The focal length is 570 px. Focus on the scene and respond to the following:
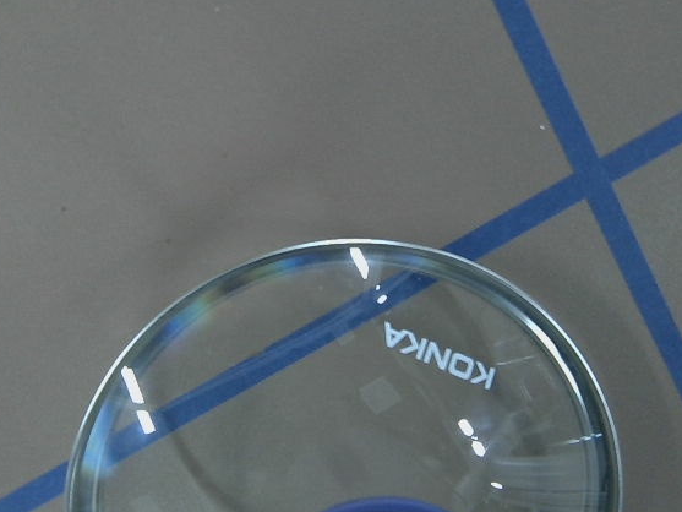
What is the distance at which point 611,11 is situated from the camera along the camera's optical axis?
0.204 metres

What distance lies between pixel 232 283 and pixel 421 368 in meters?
0.078

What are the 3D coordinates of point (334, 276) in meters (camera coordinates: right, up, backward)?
(-0.002, -0.007, -0.210)

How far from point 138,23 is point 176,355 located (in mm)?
118

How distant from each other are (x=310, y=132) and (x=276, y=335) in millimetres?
75

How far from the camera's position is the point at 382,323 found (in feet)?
0.696

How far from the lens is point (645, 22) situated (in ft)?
0.673

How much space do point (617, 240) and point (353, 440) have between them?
0.412 ft

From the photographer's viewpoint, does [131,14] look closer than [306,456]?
Yes

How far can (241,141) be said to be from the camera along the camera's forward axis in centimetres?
20.5

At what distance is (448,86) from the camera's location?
20.5 centimetres

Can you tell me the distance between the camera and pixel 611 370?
8.79 inches

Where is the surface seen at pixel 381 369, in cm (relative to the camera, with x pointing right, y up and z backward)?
(1.5, -4.3, -21.4)

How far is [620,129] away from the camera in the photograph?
210 millimetres

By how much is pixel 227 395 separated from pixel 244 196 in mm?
75

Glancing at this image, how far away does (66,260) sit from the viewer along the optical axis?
207 millimetres

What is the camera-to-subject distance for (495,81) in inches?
8.09

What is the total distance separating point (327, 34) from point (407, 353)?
0.118 meters

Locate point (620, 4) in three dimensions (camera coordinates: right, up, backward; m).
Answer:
(0.099, 0.089, -0.204)
